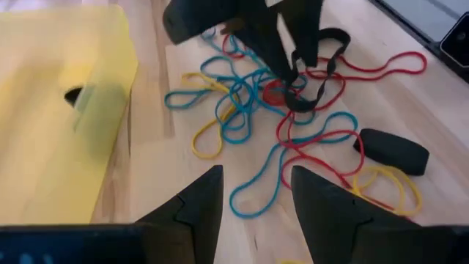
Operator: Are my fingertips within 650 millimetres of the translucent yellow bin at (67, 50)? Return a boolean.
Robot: true
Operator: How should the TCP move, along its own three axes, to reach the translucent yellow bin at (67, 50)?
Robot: left 226 millimetres, up 53 millimetres, forward 220 millimetres
